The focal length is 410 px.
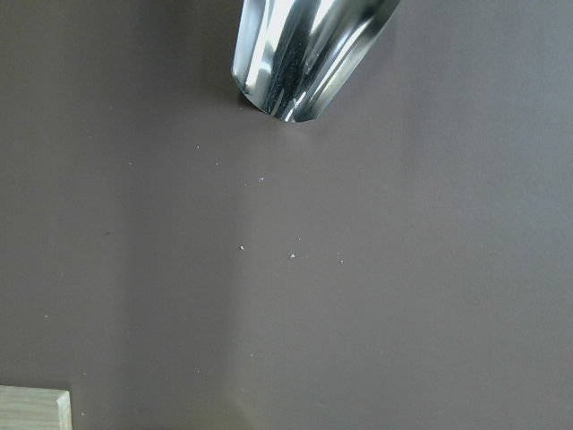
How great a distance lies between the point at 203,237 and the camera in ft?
1.054

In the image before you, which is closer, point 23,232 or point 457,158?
point 457,158

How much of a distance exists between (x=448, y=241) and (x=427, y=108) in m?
0.099

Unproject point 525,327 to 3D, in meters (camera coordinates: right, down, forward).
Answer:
(0.182, 0.087, 0.315)

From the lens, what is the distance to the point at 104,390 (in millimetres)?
344

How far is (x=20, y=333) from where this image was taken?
0.342 metres

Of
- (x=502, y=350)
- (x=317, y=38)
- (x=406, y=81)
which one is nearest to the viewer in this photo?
(x=317, y=38)

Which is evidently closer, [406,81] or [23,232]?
[406,81]

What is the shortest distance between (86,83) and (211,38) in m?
0.102

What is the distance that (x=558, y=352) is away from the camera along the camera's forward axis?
31.6cm

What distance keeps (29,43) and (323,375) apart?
1.121ft

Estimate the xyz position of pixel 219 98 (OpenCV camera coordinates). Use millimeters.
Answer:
(-50, -86, 307)

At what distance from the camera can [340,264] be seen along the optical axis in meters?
0.318

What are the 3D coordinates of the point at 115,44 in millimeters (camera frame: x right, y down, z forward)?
(-127, -126, 307)

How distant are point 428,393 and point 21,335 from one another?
13.15 inches

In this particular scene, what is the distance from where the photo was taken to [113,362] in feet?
1.115

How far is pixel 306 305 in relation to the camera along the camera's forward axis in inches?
12.74

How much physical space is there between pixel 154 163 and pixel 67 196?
0.075 meters

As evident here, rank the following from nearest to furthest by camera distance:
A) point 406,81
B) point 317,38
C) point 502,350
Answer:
1. point 317,38
2. point 406,81
3. point 502,350

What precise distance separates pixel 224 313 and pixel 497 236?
21.6cm

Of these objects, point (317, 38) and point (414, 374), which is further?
point (414, 374)

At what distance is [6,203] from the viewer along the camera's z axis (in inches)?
12.94

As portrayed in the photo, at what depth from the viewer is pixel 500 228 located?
30.6 cm
